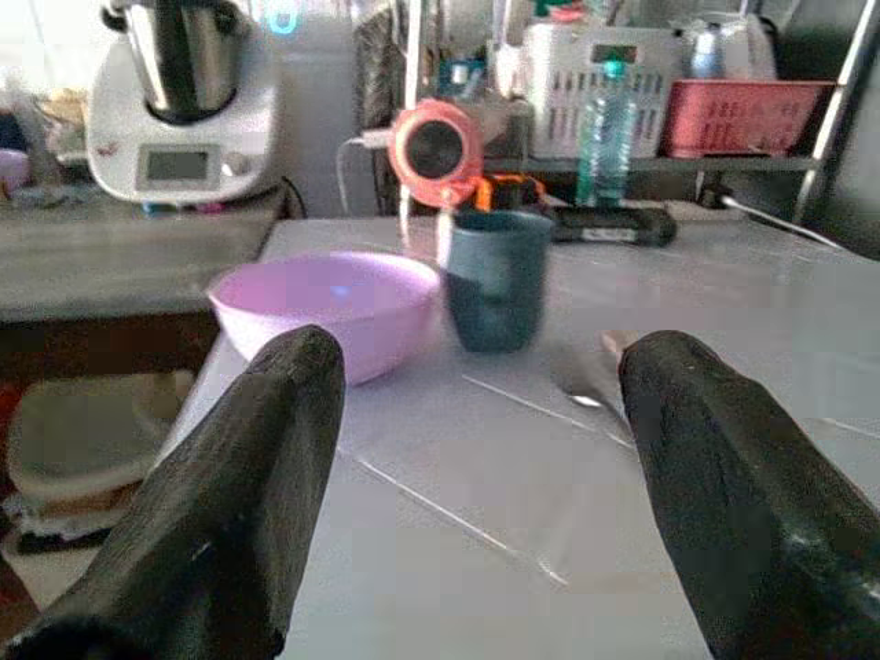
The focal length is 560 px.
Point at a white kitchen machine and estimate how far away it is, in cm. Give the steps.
Pixel: (184, 99)
Edge pixels: (90, 102), (281, 102)
Span in the image = 281 − 90 = 191 px
Real span ≈ 28.8 cm
Depth = focal length × real span / span in the image = 560 × 28.8 / 191 = 84.4 cm
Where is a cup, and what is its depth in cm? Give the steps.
Pixel: (497, 268)
Edge pixels: (447, 276), (543, 287)
Span in the image = √((543 − 447)² + (287 − 276)²) = 97 px
Real span ≈ 6.4 cm
Depth = focal length × real span / span in the image = 560 × 6.4 / 97 = 36.9 cm
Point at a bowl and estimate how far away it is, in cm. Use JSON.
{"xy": [371, 299], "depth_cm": 40.3}
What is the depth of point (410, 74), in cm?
79.6
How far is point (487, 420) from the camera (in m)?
0.32
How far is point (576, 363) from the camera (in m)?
0.39
